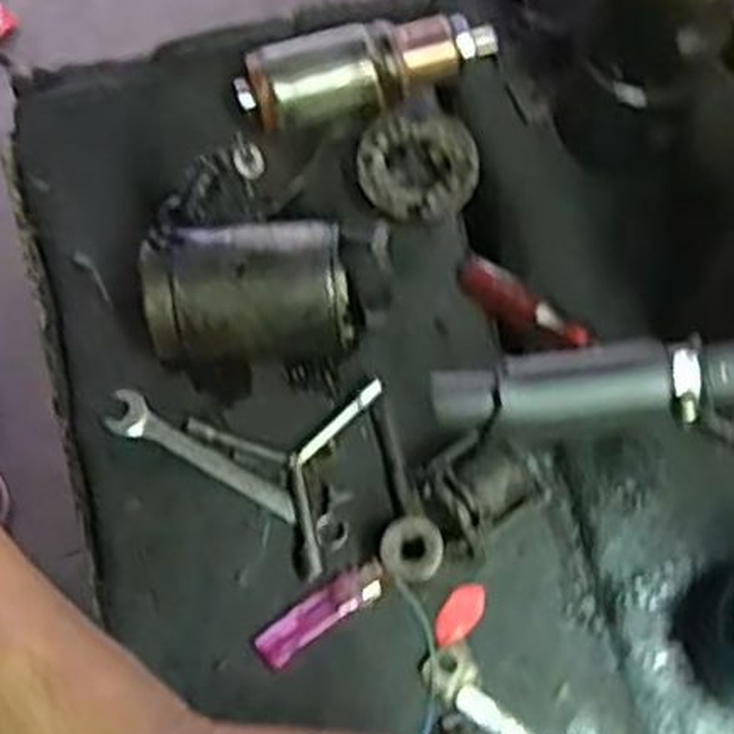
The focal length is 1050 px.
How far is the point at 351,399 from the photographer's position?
0.65 m

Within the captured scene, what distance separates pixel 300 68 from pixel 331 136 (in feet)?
0.14

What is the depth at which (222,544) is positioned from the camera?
2.040ft

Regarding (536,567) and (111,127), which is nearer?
(536,567)

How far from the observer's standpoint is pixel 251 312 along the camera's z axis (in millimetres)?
608

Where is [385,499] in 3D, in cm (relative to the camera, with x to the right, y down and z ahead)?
(1.1, 8.0, 61.5)

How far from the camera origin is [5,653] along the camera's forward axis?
293 mm

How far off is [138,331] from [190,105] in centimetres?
14.9

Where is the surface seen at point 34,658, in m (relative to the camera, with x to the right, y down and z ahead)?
(-0.095, 0.084, 0.294)

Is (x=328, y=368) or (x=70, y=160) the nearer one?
(x=328, y=368)

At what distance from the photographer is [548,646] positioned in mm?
582

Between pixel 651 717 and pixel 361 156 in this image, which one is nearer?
pixel 651 717

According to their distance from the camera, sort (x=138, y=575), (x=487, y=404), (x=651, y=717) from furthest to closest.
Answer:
1. (x=138, y=575)
2. (x=651, y=717)
3. (x=487, y=404)

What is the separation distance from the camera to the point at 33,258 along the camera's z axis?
0.73 m

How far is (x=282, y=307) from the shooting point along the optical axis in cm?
60.9

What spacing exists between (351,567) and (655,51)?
1.091ft

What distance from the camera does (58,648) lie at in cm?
30.1

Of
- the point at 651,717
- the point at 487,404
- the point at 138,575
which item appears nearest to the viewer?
the point at 487,404

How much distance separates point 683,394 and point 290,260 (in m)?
0.29

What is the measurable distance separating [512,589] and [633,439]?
4.48 inches

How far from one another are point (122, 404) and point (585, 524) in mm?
289

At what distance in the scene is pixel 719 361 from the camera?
383mm

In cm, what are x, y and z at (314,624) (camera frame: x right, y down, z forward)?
(-3.0, 15.0, 59.2)
